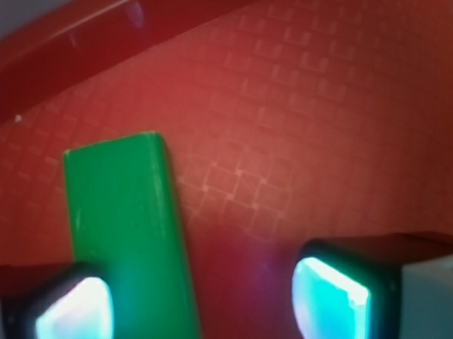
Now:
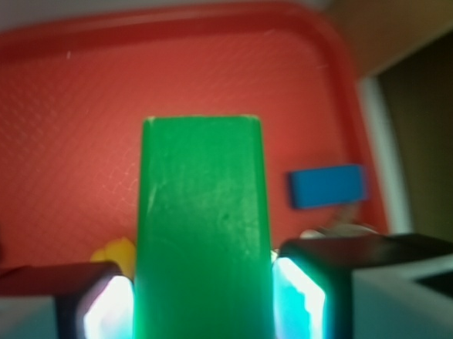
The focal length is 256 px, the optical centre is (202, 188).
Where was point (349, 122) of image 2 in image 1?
out of view
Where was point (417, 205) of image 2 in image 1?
out of view
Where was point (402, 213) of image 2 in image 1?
out of view
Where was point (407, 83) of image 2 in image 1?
out of view
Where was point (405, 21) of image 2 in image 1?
out of view
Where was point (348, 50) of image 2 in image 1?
out of view
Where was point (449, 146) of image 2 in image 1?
out of view
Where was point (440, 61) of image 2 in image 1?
out of view
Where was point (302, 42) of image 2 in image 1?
out of view
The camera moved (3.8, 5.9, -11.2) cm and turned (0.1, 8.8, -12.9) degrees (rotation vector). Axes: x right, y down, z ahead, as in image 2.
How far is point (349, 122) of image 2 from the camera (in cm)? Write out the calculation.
Match in image 1: out of view, so can't triangulate
Depth ≈ 21.0 cm
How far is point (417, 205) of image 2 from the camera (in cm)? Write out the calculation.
Match in image 1: out of view, so can't triangulate
Depth ≈ 22.4 cm
